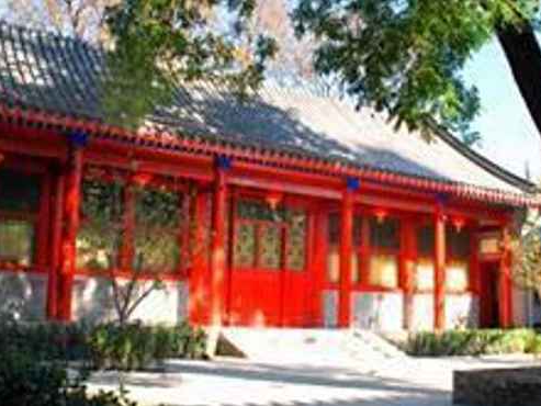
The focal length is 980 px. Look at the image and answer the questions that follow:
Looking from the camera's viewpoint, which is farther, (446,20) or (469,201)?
(469,201)

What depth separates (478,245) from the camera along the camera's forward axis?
23.3 metres

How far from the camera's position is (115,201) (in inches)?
500

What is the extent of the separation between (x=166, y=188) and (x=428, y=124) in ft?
21.8

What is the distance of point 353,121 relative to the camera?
2239 cm

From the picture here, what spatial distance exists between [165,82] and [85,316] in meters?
6.45

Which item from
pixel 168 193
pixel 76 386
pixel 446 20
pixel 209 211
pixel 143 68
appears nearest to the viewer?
pixel 76 386

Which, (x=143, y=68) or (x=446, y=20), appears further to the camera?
(x=143, y=68)

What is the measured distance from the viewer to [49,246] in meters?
15.9

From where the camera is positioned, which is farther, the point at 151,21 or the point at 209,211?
the point at 209,211

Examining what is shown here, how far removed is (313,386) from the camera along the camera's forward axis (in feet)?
38.9

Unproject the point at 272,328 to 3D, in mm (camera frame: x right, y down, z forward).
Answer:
(41, 2308, 18019)

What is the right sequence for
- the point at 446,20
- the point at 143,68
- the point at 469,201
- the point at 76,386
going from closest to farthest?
1. the point at 76,386
2. the point at 446,20
3. the point at 143,68
4. the point at 469,201

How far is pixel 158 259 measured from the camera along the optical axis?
40.4ft

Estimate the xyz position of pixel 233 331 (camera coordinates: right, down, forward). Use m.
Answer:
(-0.62, 2.14, 16.31)

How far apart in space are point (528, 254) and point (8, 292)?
10.3 meters

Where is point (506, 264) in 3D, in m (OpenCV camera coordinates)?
(5.24, 1.38, 21.69)

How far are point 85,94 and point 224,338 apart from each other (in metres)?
4.58

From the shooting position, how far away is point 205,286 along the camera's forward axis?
17561 millimetres

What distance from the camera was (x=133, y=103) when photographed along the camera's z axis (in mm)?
10966

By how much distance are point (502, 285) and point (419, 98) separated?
568 inches

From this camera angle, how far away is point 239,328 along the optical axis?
17.0 m

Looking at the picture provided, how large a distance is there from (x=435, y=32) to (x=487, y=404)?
4053mm
